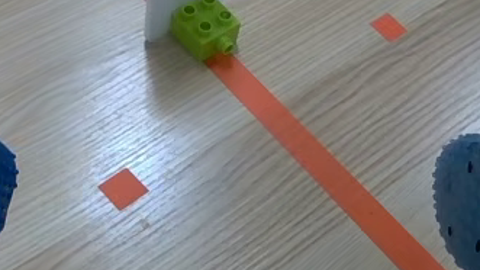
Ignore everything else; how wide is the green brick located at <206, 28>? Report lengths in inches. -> 1.7 in
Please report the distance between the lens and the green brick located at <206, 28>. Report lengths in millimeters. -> 354 mm
